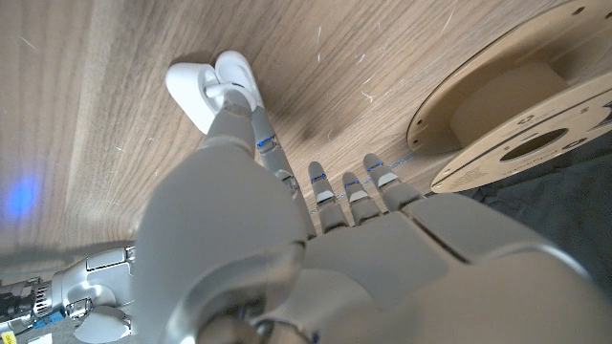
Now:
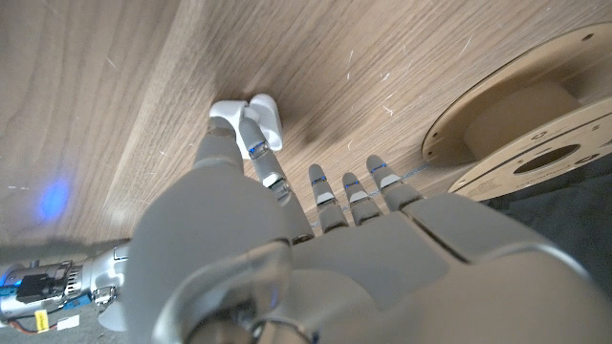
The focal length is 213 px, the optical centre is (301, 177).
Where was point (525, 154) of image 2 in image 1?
[511, 140]
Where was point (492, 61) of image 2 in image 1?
[477, 39]
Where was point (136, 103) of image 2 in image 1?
[73, 93]
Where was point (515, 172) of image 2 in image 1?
[502, 159]
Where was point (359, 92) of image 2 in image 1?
[333, 76]
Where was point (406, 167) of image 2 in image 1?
[393, 157]
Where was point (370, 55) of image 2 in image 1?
[341, 33]
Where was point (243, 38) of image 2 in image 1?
[188, 12]
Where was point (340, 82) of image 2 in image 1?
[311, 65]
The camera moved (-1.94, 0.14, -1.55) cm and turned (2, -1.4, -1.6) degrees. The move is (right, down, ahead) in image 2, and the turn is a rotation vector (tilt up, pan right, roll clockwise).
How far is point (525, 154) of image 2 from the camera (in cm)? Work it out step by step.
Same point in image 1: (511, 140)
Lens distortion: small
Without the rotation = (511, 140) rotated by (-2, 1.4, 1.6) degrees = (521, 153)
Shift in x = 521 − 525 = -4 px, too small to triangulate
Depth by eye ≈ 20.3 cm
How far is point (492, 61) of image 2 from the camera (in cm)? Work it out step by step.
Same point in image 1: (477, 39)
Lens distortion: small, but non-square pixels can throw off triangulation
Depth by eye ≈ 18.8 cm
